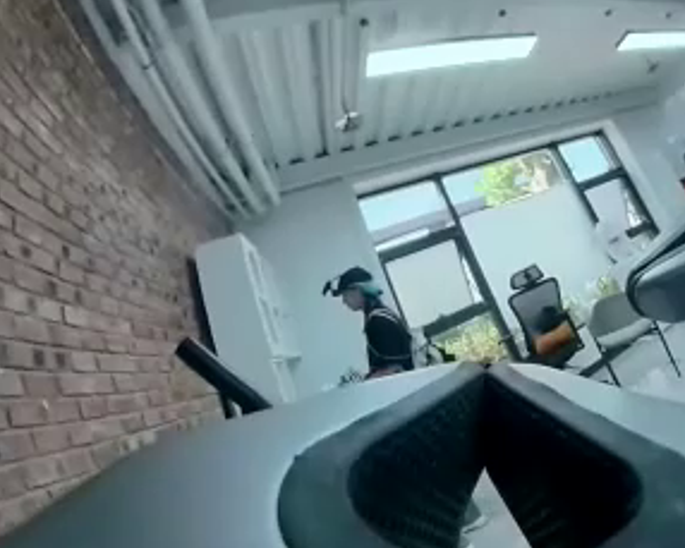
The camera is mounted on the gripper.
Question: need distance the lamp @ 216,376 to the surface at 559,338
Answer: About 2.81 m.

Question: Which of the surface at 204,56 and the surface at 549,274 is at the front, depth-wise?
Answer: The surface at 204,56.

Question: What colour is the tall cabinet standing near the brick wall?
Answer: The tall cabinet is white.

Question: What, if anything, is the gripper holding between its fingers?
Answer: Nothing

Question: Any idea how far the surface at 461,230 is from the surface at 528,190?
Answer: About 1.02 m.

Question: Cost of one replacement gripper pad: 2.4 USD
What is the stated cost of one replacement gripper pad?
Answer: The stated cost of one replacement gripper pad is 2.4 USD.

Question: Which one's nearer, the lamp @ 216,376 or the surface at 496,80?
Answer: The lamp @ 216,376.

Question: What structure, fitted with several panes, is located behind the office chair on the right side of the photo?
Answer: It is a large window with dark frames.

